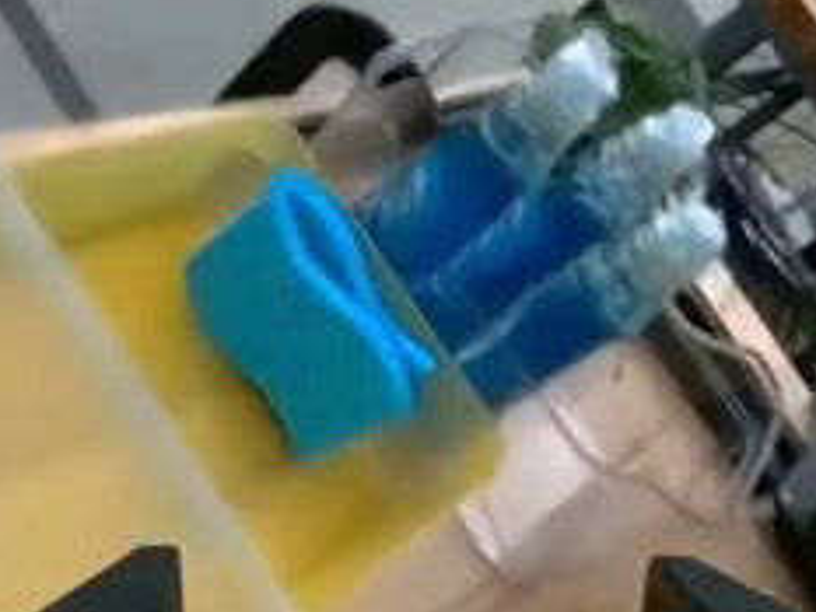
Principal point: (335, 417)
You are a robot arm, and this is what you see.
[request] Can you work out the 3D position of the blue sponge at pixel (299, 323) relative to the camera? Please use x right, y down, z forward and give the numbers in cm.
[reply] [-1.4, -3.8, 47.7]
